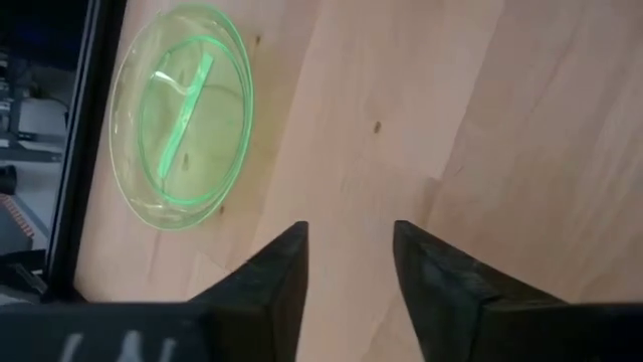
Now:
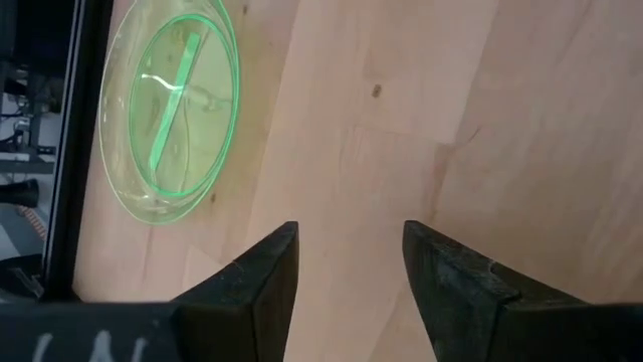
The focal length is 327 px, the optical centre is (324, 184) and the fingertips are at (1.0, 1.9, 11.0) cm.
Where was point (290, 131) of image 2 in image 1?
[298, 156]
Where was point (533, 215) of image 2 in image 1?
[505, 243]
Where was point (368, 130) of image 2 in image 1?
[368, 161]
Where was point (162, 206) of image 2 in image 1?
[172, 214]
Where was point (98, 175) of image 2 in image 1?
[104, 180]
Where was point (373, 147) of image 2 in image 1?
[371, 176]
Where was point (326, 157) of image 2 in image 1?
[329, 182]
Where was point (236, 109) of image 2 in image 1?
[247, 130]
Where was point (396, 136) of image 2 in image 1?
[392, 168]
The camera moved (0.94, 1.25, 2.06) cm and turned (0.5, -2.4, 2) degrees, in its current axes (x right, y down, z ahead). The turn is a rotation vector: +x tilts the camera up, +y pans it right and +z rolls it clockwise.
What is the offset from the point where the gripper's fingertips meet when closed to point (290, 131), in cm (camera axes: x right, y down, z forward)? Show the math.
Same point in image 1: (298, 156)
Lens distortion: small
With the camera's turn undone = (298, 156) rotated by (-0.5, 2.4, -2) degrees = (311, 160)
Parallax in y = 160 - 131 = 29 px
Pixels from centre = 160 - 184 = -24 px
Depth = (focal length * move down - pixels from centre * move ahead) / parallax = (327 * 1.25 - (-24) * 2.06) / 29 = (408.75 - (-49.44)) / 29 = 458.19 / 29 = 15.8 cm
Right of the camera = (x - centre x) * depth / focal length = (290 - 324) * 15.8 / 327 = -1.6 cm
Down from the camera = (y - centre y) * depth / focal length = (131 - 184) * 15.8 / 327 = -2.6 cm
Offset = (right, down, depth) - fingertips = (-1.6, -2.6, 15.8) - (1.0, 1.9, 11.0) = (-2.6, -4.5, 4.8) cm
Between the fingers? no
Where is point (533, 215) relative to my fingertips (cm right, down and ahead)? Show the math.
Same point in image 1: (505, 243)
Lens distortion: small
With the camera's turn undone = (505, 243) rotated by (-0.5, 2.4, -2) degrees = (526, 241)
Parallax in y = 241 - 215 = 26 px
Pixels from centre = 241 - 184 = 57 px
Depth = (focal length * move down - pixels from centre * move ahead) / parallax = (327 * 1.25 - 57 * 2.06) / 26 = (408.75 - 117.42) / 26 = 291.33 / 26 = 11.2 cm
Right of the camera = (x - centre x) * depth / focal length = (533 - 324) * 11.2 / 327 = 7.2 cm
Down from the camera = (y - centre y) * depth / focal length = (215 - 184) * 11.2 / 327 = 1.1 cm
Offset = (right, down, depth) - fingertips = (7.2, 1.1, 11.2) - (1.0, 1.9, 11.0) = (6.2, -0.8, 0.2) cm
Between the fingers? no
